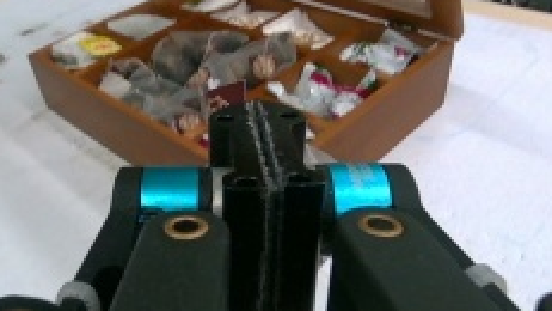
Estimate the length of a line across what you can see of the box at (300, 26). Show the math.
Physical size ≈ 29.0 cm
Opposite edges: (89, 26), (462, 26)
Size in pixels = 462 - 89 = 373 px
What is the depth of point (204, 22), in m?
0.431
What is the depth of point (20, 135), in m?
0.423
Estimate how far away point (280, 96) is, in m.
0.325
